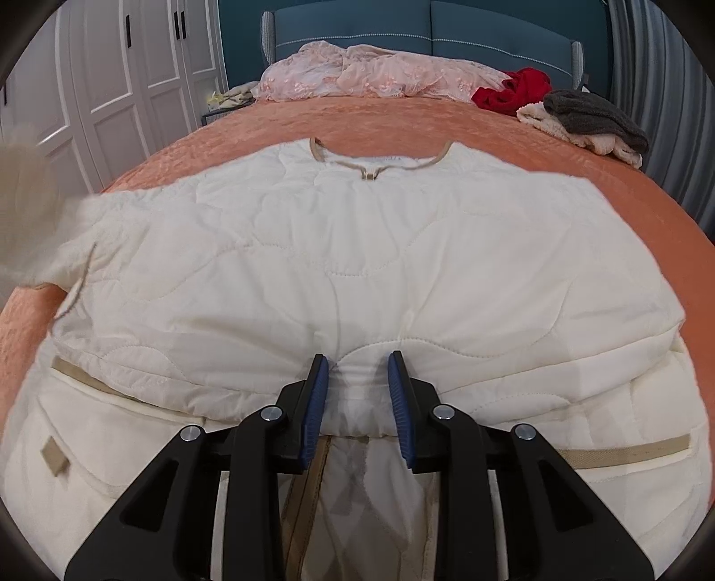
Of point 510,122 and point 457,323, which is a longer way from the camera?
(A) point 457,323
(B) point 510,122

(B)

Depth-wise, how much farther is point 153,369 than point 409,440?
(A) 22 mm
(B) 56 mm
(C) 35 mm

(C)

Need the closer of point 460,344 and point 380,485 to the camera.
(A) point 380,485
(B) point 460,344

(A)

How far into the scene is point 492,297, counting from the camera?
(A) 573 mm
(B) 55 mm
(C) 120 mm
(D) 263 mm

(C)

